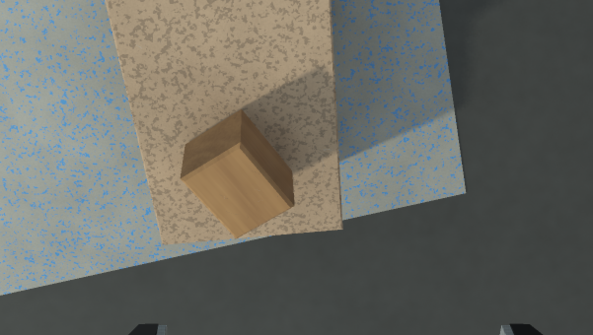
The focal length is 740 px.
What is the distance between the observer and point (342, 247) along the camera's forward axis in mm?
417

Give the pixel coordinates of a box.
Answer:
(224, 65)

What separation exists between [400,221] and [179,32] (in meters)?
0.181

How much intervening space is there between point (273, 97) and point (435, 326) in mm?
221

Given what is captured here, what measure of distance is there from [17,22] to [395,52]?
17.4cm

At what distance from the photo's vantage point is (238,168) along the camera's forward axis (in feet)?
0.933

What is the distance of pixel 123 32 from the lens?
282 millimetres

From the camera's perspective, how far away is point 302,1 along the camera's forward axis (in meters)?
0.279

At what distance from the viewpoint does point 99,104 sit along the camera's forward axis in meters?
0.360

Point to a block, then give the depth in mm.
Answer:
(238, 174), 286 mm

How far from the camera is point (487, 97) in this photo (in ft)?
1.209

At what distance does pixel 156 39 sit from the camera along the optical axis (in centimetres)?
28.4

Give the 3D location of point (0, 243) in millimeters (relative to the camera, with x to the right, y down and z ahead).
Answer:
(-164, 42, 404)

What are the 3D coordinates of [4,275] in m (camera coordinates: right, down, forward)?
(-0.167, 0.062, 0.417)

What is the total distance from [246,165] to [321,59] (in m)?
0.051

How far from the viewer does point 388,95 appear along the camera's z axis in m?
0.364
